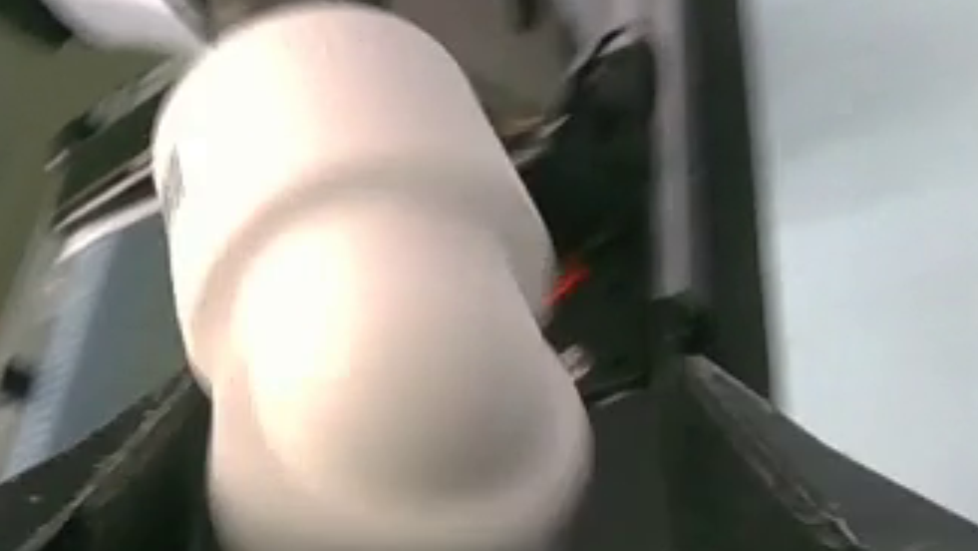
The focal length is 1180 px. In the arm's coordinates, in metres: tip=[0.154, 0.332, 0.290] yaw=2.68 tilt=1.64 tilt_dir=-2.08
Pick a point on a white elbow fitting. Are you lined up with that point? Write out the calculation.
White elbow fitting: at (357, 232)
Where the gripper would land if lowered straight down: (449, 372)
Error right in the image ≈ 0.017 m, ignoring height (the point only appears left of the landing spot because of the viewpoint)
Error up in the image ≈ -0.015 m, ignoring height (the point only appears above the landing spot because of the viewpoint)
Image right, in the arm's axes = (cos(yaw), sin(yaw)) = (cos(2.68), sin(2.68)) = (-0.895, 0.445)
Image up, in the arm's axes = (-sin(yaw), cos(yaw)) = (-0.445, -0.895)
Move = error right · image right + error up · image up = 0.017 · (-0.895, 0.445) + (-0.015) · (-0.445, -0.895) = (-0.009, 0.021) m
Goal = tip + move = (0.154, 0.332) + (-0.009, 0.021) = (0.145, 0.353) m
Distance to move = √((-0.009)² + 0.021²) = 0.023 m
Lined up (within 0.02 m)? 0.023 ≥ 0.02, so no
